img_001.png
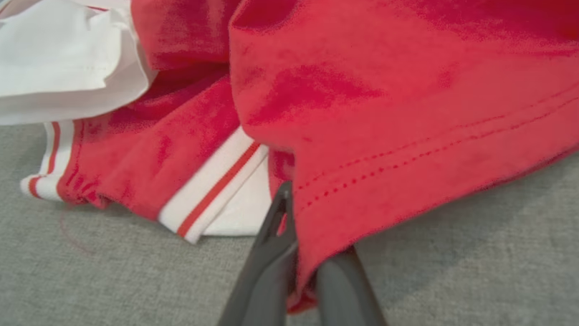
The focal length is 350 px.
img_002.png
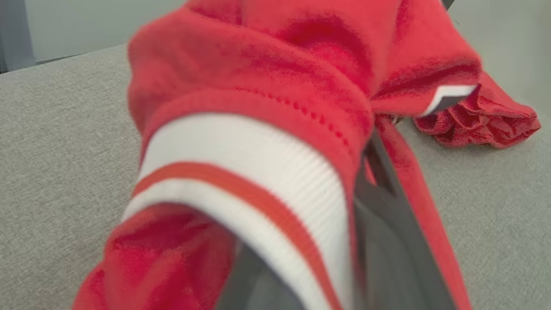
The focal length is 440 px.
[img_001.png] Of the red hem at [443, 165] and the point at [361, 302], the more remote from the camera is the red hem at [443, 165].
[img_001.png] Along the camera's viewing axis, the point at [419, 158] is 0.101 m out.
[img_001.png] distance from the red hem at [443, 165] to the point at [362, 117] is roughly 0.031 m
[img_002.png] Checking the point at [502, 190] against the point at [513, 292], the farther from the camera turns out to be the point at [502, 190].
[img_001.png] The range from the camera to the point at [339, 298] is 0.066 m.
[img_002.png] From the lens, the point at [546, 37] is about 1.638 m away.
